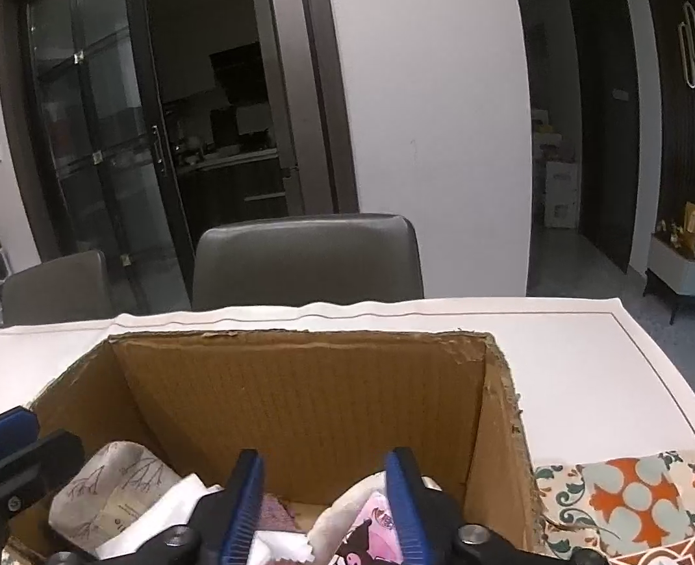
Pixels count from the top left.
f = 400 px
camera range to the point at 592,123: 100 in
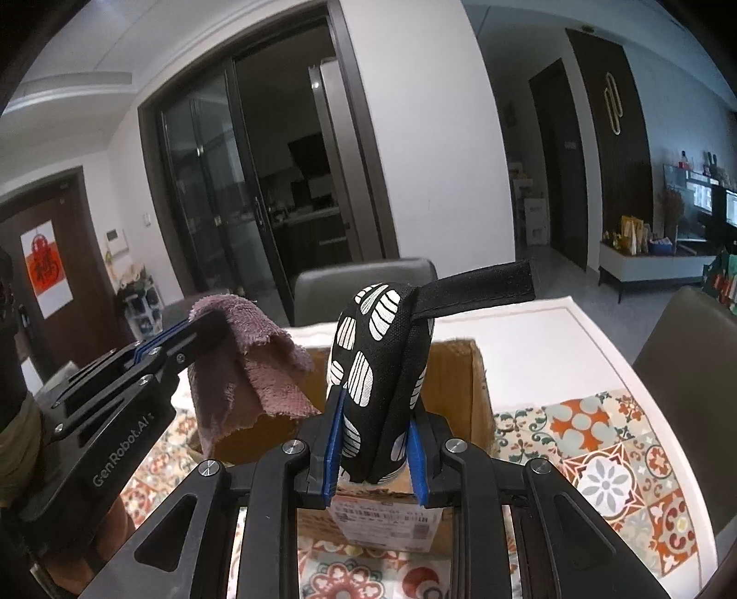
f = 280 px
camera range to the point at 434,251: 53 in
